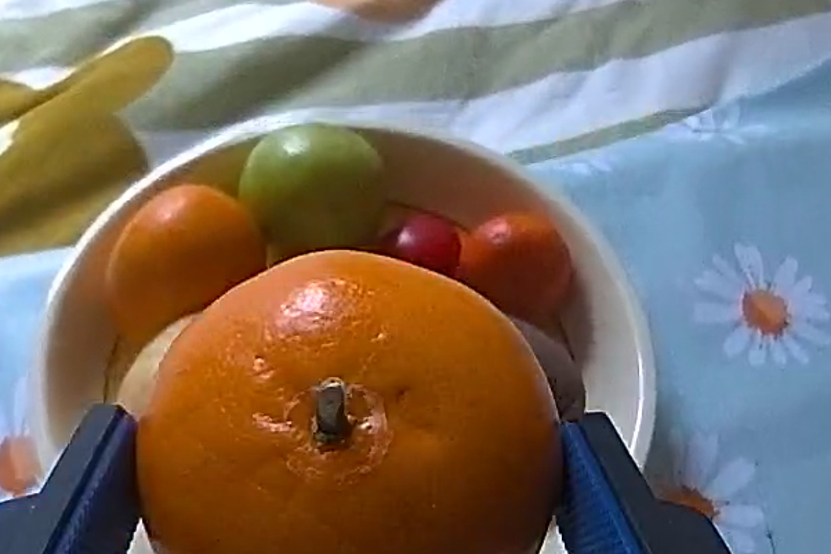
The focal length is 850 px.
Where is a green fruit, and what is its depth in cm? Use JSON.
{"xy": [315, 187], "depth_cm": 28.8}
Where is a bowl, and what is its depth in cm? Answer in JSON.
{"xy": [461, 180], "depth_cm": 32.0}
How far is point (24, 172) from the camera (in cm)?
57.5
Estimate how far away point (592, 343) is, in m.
0.281
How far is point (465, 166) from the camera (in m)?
0.318
